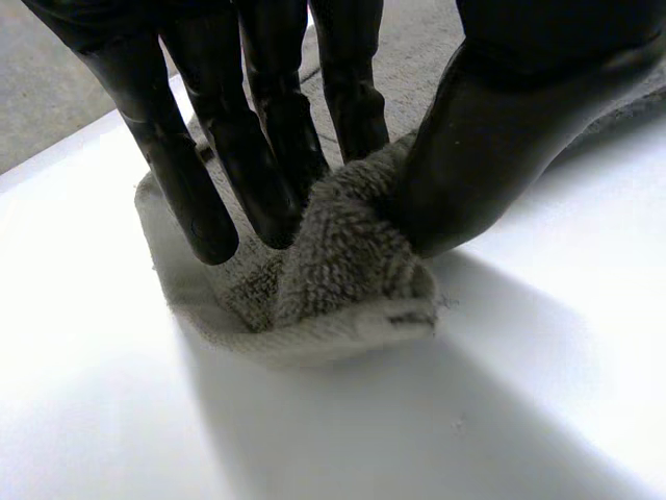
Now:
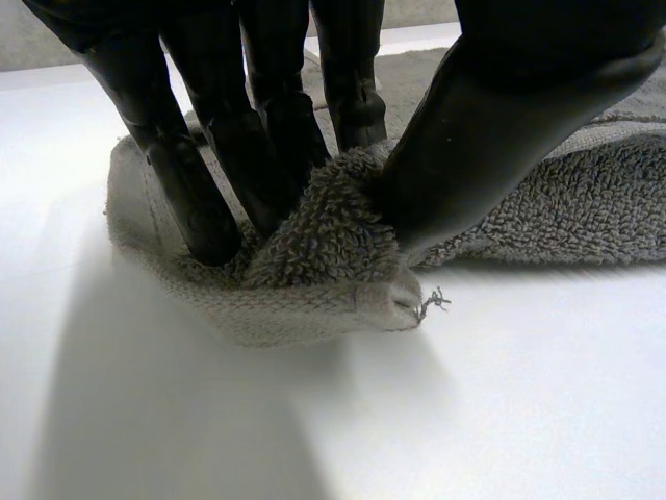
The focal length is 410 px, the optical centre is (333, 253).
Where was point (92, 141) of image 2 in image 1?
[108, 200]
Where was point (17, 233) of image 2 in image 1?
[84, 302]
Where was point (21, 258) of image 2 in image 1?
[98, 321]
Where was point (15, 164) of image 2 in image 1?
[53, 246]
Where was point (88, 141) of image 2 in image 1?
[105, 201]
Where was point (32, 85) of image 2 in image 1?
[33, 175]
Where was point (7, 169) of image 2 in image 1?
[49, 253]
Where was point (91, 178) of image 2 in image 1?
[123, 232]
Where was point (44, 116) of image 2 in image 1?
[56, 196]
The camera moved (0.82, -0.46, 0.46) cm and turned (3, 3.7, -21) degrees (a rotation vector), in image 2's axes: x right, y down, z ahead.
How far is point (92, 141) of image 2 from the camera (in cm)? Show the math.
Same point in image 1: (108, 200)
Lens distortion: small
Without the rotation = (108, 200) rotated by (-3, -3.7, 21) degrees = (107, 136)
Disparity in x = 107 - 92 = 15 px
Pixels from centre = 107 - 333 = -226 px
Depth = (focal length · move right - pixels from centre · move ahead) / disparity = (410 · 0.82 - (-226) · 0.46) / 15 = (336.2 - (-103.96)) / 15 = 440.16 / 15 = 29.3 cm
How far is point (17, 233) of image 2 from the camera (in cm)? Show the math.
Same point in image 1: (84, 302)
Lens distortion: small
Without the rotation = (84, 302) rotated by (-3, -3.7, 21) degrees = (41, 224)
Disparity in x = 41 - 17 = 24 px
Pixels from centre = 41 - 333 = -292 px
Depth = (focal length · move right - pixels from centre · move ahead) / disparity = (410 · 0.82 - (-292) · 0.46) / 24 = (336.2 - (-134.32)) / 24 = 470.52 / 24 = 19.6 cm
